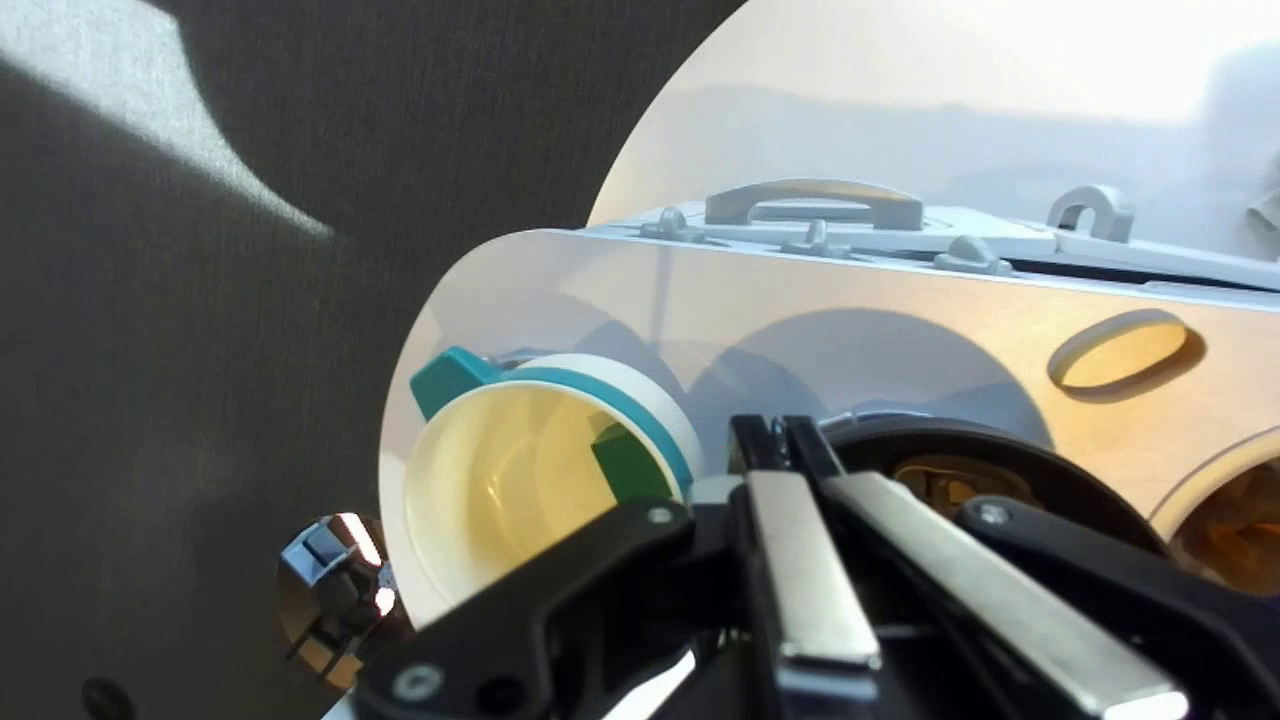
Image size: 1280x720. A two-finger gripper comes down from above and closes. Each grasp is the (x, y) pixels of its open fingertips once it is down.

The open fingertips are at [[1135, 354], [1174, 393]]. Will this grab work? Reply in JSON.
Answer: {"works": true}

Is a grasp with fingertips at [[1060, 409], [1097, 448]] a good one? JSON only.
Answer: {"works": false, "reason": "misses"}

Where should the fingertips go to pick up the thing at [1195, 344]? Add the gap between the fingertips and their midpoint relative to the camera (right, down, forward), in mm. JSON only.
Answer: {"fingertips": [[1122, 356], [1148, 410]], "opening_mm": 26, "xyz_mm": [202, 8, 301]}

